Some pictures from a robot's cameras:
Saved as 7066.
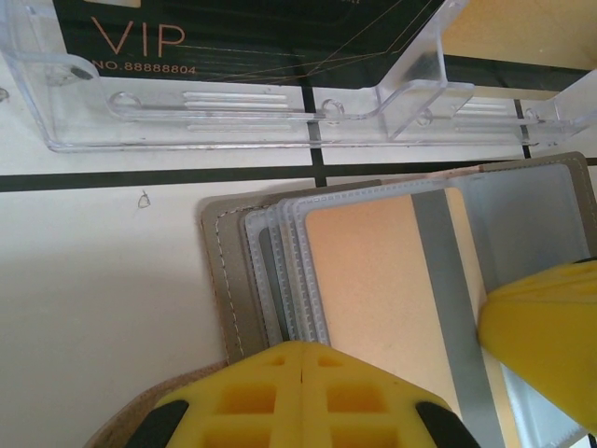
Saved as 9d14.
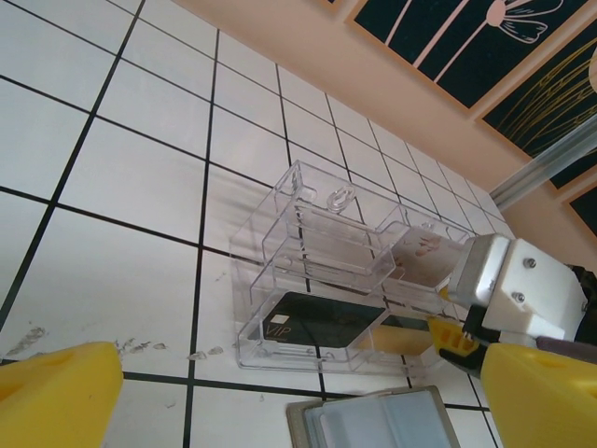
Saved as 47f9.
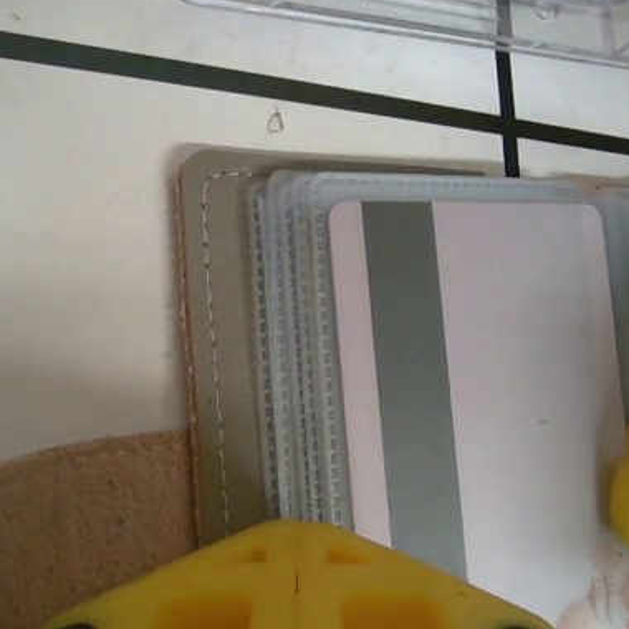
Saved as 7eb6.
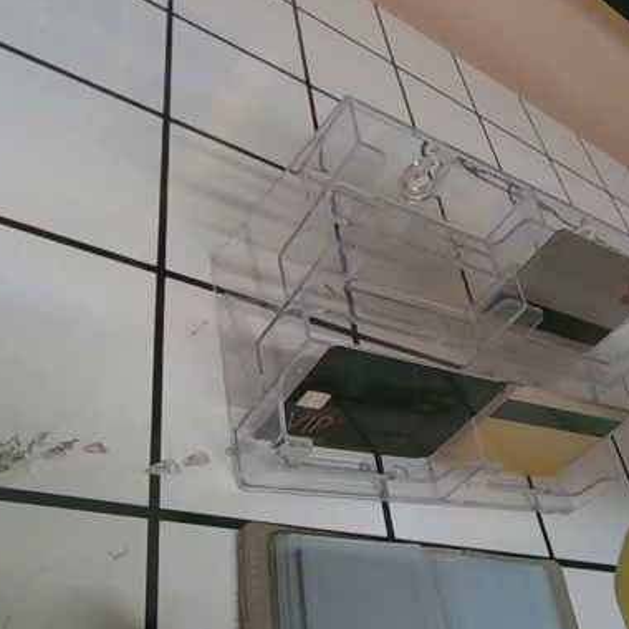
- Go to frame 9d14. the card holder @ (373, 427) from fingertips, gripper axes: Right by 52 mm; down by 171 mm; forward by 100 mm.
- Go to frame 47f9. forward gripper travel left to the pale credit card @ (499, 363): 26 mm.
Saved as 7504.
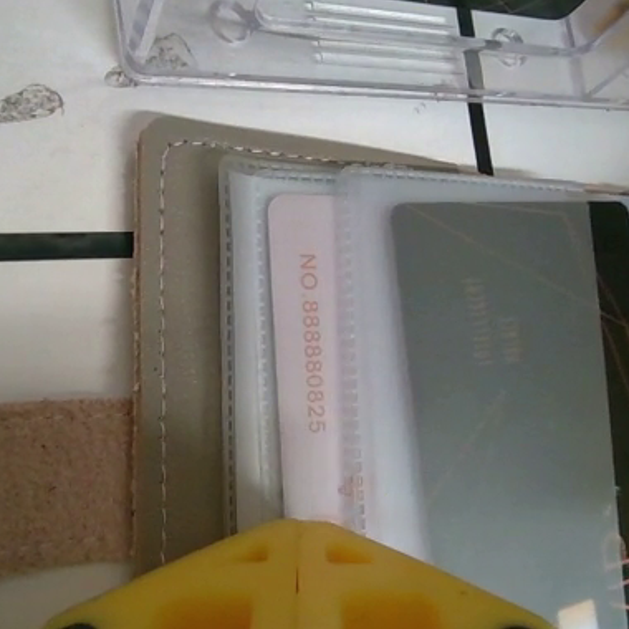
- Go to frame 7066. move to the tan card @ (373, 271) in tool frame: Right by 19 mm; up by 17 mm; forward by 15 mm.
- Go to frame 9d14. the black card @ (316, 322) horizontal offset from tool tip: Right by 12 mm.
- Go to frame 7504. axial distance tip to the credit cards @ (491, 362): 26 mm.
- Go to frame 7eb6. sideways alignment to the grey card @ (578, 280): Right by 125 mm.
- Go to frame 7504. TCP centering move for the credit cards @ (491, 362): Right by 32 mm; up by 17 mm.
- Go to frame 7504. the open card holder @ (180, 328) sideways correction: Left by 17 mm.
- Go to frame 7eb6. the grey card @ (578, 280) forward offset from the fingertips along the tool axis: 196 mm.
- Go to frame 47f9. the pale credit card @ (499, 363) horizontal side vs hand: Right.
